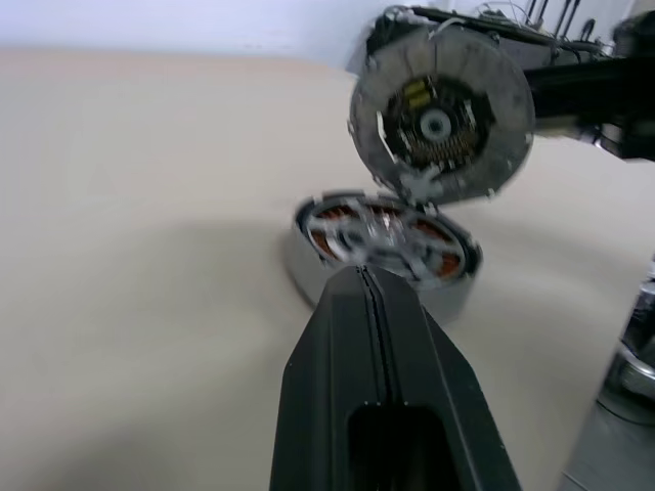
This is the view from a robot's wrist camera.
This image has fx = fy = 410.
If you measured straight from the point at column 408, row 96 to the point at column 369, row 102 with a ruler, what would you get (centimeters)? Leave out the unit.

1.7

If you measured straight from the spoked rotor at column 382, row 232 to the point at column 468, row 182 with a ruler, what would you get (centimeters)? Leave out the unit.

4.4

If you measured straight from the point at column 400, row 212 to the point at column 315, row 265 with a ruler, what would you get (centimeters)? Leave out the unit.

5.9

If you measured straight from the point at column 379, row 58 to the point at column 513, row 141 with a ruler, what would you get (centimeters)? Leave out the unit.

6.1

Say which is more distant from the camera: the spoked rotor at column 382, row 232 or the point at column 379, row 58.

spoked rotor at column 382, row 232

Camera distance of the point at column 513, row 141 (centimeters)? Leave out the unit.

15.5

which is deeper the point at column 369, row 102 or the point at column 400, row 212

point at column 400, row 212

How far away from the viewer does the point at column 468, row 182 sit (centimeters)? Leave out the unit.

17.4

